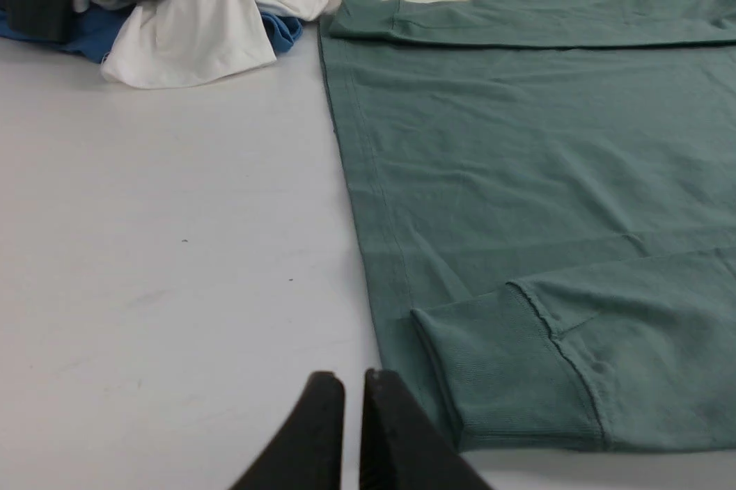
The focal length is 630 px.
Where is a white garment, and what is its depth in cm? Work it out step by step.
Location: (190, 42)
Opposite edges: (113, 46), (267, 39)
Size in pixels = sqrt((267 - 113)^2 + (46 - 39)^2) = 154 px
True size: about 12.6 cm
Depth = focal length * true size / size in pixels = 630 * 12.6 / 154 = 51.5 cm
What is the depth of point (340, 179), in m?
0.409
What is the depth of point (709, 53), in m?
0.555
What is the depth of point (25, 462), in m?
0.252
